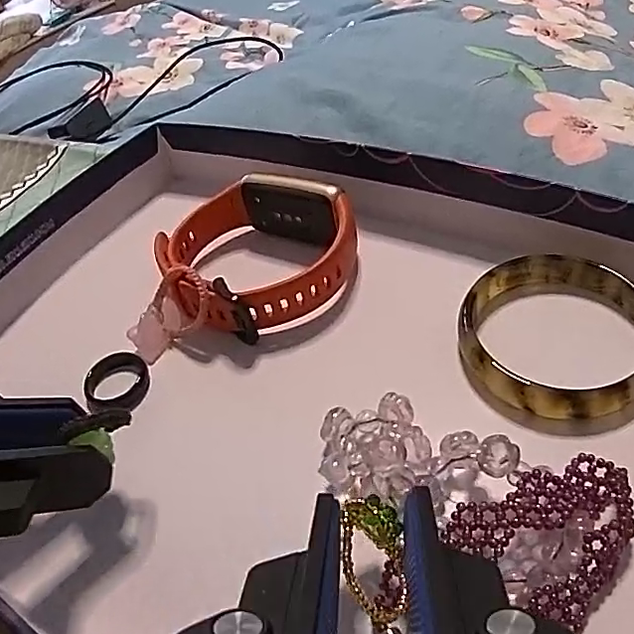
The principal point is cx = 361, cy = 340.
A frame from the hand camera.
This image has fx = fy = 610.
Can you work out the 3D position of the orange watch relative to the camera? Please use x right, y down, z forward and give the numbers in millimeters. (-23, -54, 211)
